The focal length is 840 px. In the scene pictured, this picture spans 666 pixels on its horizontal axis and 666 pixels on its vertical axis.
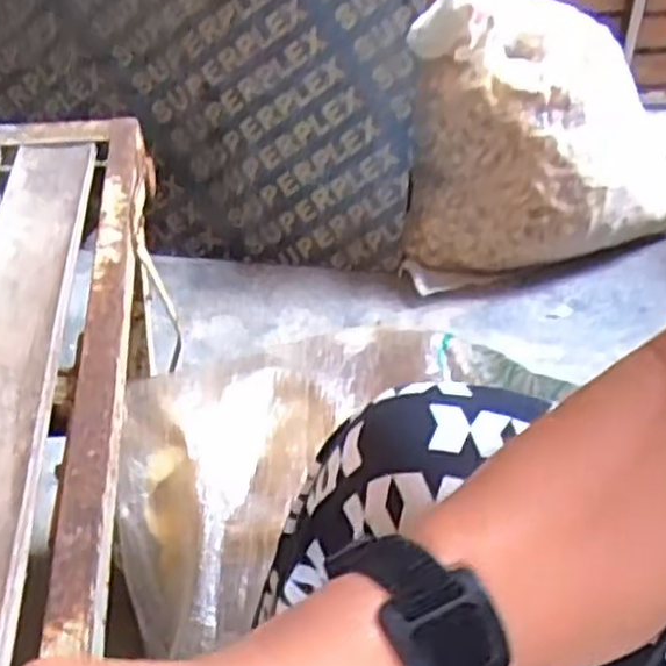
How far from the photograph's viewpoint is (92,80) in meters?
1.180

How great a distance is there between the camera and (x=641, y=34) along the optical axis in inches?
75.92

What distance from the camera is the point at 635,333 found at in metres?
1.191

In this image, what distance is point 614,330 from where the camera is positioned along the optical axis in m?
1.179

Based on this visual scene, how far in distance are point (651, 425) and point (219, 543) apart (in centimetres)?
40.9

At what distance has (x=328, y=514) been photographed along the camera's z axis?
1.243 feet

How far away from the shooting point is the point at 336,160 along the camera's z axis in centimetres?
125.0

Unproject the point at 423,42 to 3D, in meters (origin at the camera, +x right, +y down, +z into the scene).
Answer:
(0.127, -0.409, 1.201)

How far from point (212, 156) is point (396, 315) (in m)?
0.359

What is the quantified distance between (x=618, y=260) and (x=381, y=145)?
427 millimetres

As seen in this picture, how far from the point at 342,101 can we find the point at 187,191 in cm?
26.5

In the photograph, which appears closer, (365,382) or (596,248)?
(365,382)

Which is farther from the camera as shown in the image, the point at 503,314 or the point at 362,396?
the point at 503,314

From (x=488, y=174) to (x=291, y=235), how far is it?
305 millimetres

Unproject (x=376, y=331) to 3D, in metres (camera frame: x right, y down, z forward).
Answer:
(0.042, 0.000, 0.829)

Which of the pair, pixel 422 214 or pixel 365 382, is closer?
pixel 365 382

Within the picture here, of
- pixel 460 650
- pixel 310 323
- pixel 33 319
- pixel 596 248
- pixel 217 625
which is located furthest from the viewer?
pixel 596 248

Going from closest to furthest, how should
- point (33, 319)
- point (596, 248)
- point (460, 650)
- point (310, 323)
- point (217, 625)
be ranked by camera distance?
point (460, 650) → point (33, 319) → point (217, 625) → point (310, 323) → point (596, 248)

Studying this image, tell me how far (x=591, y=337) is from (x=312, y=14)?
594 mm

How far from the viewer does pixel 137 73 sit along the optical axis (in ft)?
3.861

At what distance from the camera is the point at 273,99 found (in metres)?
1.217

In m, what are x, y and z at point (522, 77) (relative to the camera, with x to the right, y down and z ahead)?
(0.277, -0.374, 1.250)

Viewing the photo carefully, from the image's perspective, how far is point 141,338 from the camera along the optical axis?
76.0cm
